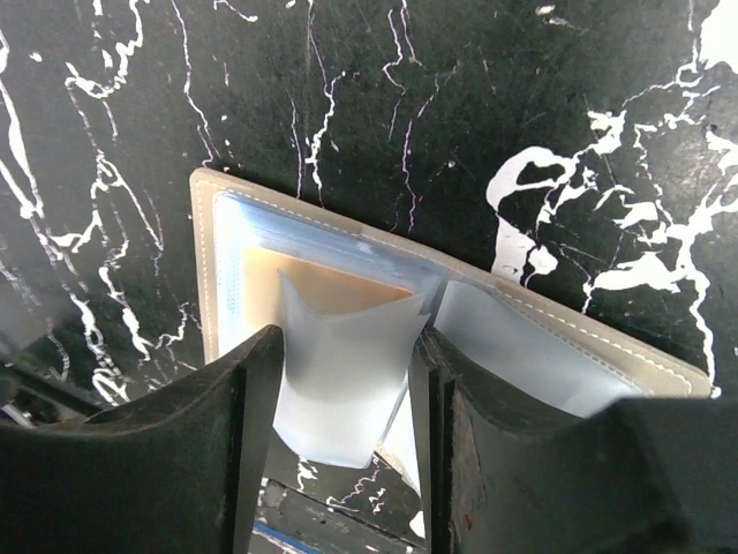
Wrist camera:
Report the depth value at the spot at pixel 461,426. Somewhere near 7.5 centimetres.
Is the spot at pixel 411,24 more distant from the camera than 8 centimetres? Yes
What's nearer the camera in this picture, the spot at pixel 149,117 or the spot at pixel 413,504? Pretty sure it's the spot at pixel 149,117.
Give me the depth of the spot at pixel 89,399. Around 29.7 centimetres.
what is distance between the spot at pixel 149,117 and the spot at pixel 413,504 About 19.8 centimetres.
